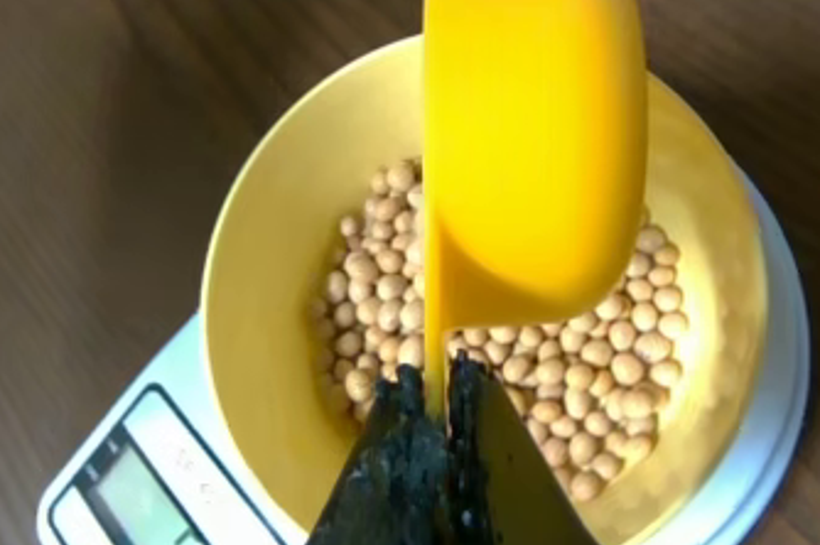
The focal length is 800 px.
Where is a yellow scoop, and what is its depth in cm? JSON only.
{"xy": [536, 114], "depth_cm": 10.1}
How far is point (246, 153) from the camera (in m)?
0.295
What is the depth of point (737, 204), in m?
0.154
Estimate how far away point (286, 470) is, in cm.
16.9
